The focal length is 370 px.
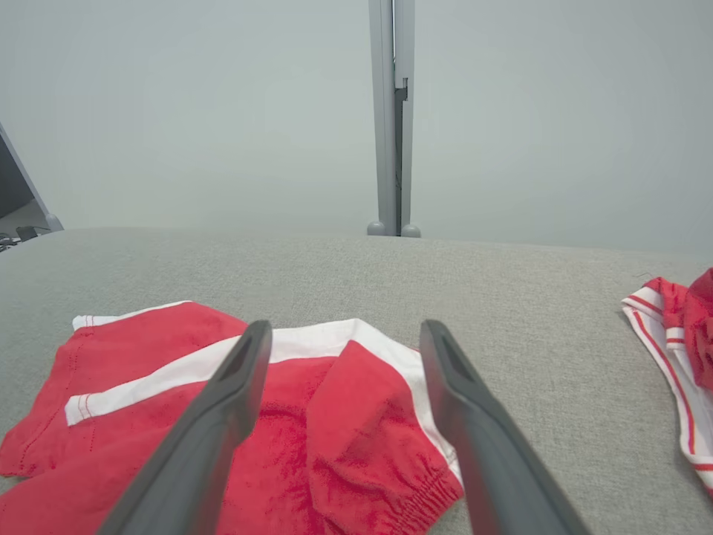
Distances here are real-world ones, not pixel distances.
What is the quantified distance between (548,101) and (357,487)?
2.161ft

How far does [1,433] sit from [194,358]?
15.7cm

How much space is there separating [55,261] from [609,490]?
1.981 ft

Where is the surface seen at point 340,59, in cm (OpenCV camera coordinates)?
(-3.1, -36.3, 66.6)

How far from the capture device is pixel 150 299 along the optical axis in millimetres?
350

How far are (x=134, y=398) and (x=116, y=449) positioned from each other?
4.4cm

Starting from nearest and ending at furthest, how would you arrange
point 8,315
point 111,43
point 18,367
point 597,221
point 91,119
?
point 18,367 < point 8,315 < point 597,221 < point 111,43 < point 91,119

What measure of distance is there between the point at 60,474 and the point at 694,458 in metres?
0.317

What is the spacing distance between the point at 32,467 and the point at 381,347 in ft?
0.698

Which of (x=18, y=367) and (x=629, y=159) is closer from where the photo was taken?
(x=18, y=367)

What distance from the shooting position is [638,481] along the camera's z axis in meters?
0.182

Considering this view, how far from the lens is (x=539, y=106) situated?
615 mm

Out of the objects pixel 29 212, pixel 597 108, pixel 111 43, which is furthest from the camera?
pixel 29 212

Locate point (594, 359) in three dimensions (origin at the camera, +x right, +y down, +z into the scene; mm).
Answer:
(163, 63, 255)

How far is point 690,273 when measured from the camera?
360 millimetres

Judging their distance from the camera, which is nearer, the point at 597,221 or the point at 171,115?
the point at 597,221

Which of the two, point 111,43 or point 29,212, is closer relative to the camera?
point 111,43

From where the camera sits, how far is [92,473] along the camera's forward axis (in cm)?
16.1

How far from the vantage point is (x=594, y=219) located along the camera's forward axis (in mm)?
679

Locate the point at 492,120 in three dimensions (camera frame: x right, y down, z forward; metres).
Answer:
(0.225, -0.245, 0.645)

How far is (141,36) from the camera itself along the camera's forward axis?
0.721 metres

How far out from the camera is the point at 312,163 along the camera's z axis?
77.7 centimetres

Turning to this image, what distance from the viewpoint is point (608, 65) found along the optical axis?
0.565 m
